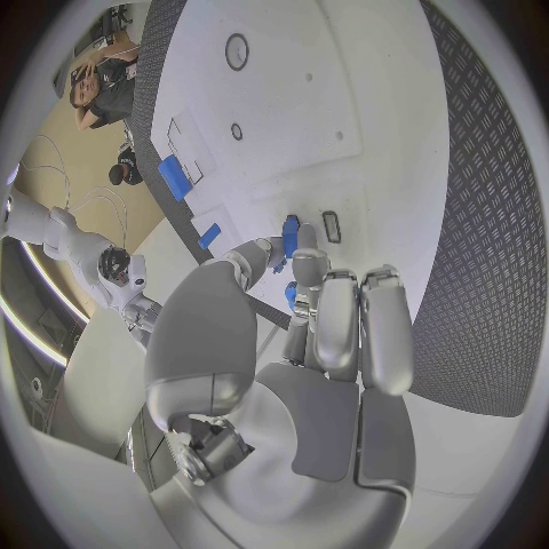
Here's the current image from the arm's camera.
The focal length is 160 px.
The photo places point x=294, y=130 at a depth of 81 millimeters.
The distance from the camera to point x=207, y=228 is 266 millimeters.
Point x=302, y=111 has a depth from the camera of 70 millimeters.
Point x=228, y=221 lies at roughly 212 millimeters from the camera.
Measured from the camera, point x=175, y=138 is 137 millimeters away.
